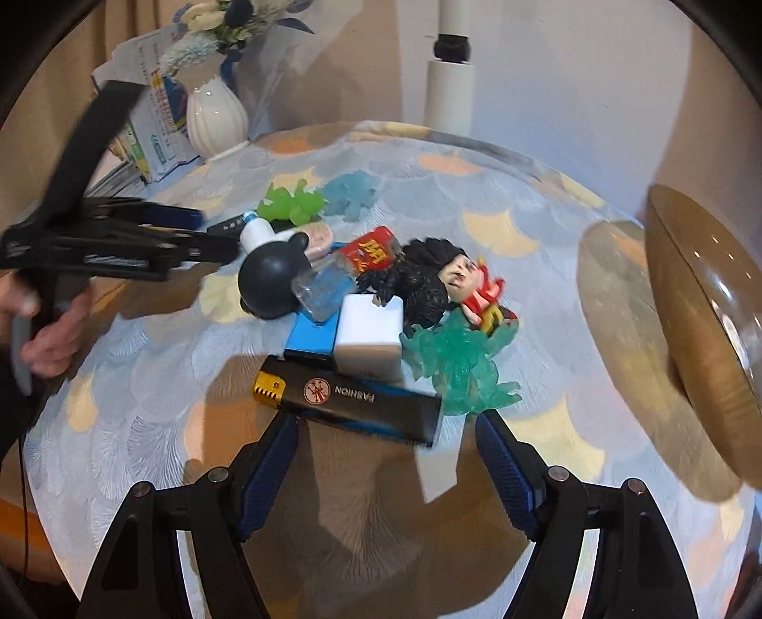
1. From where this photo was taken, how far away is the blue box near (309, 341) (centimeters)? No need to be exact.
13 centimeters or so.
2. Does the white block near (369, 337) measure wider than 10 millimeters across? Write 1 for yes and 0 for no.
1
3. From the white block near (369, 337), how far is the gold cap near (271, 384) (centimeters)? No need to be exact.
It's about 5 centimeters.
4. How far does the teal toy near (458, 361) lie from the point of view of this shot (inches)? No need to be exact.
5 inches, roughly.
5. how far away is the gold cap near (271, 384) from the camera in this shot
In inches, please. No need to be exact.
Somewhere near 5 inches.
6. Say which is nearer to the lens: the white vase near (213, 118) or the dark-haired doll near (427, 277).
The dark-haired doll, I think.
